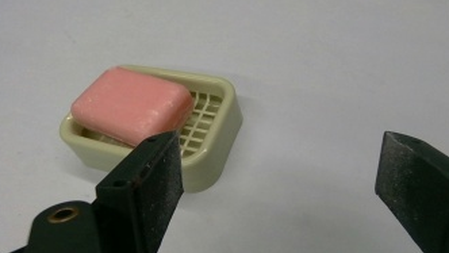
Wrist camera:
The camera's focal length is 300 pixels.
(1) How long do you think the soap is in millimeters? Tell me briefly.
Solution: Maybe 79 millimeters.
